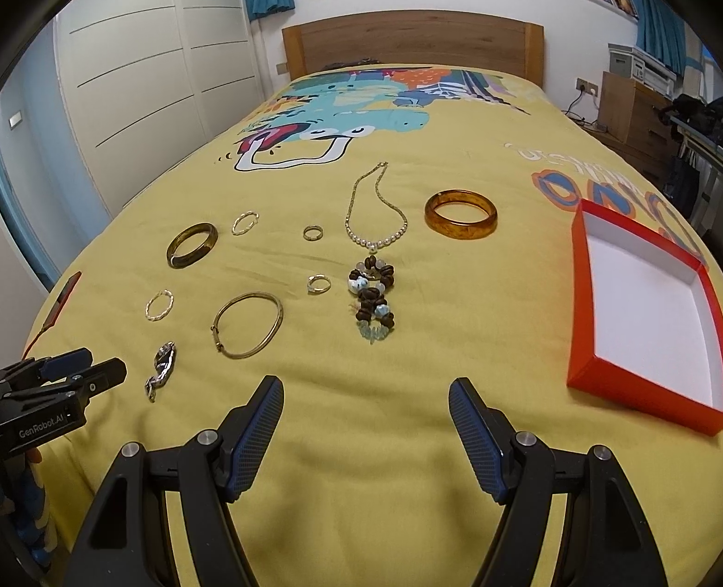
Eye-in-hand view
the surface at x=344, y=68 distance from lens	1.205m.
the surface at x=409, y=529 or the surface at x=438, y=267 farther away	The surface at x=438, y=267.
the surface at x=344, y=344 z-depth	0.194m.
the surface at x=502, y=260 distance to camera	0.225m.
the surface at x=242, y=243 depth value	0.297m.
